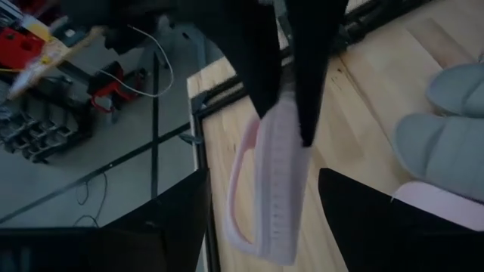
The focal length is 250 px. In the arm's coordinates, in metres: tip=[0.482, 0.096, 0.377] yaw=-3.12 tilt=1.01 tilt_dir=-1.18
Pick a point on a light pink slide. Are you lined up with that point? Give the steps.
Light pink slide: pixel (276, 174)
Going straight down, the gripper lands at: (266, 180)
Error right in the image ≈ 0.005 m
Error up in the image ≈ 0.003 m
Image right, in the arm's axes = (cos(yaw), sin(yaw)) = (cos(-3.12), sin(-3.12)) = (-1.000, -0.022)
Image up, in the arm's axes = (-sin(yaw), cos(yaw)) = (0.022, -1.000)
Move = error right * image right + error up * image up = 0.005 * (-1.000, -0.022) + 0.003 * (0.022, -1.000) = (-0.005, -0.003) m
Target = tip + move = (0.482, 0.096) + (-0.005, -0.003) = (0.477, 0.093) m
Distance to move = sqrt((-0.005)^2 + (-0.003)^2) = 0.006 m
Lined up (within 0.02 m)? 0.006 < 0.02, so yes
